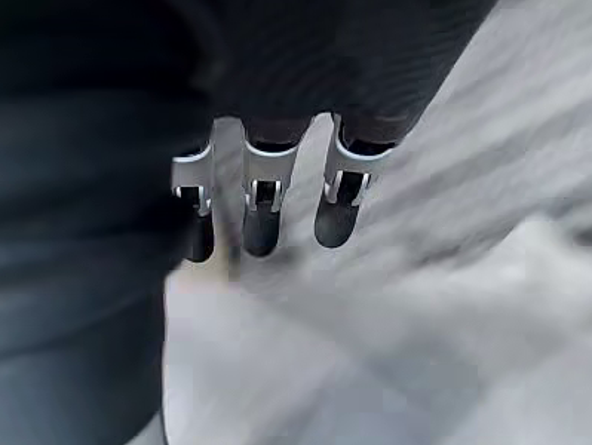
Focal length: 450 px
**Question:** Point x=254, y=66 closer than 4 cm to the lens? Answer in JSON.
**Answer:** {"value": false}

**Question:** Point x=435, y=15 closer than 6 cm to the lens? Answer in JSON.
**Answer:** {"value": false}

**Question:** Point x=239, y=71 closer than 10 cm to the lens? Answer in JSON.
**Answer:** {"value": true}

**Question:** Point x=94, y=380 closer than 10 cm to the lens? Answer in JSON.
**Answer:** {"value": true}

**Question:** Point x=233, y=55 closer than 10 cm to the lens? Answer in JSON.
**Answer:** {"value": true}

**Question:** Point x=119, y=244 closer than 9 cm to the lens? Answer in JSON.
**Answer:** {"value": true}

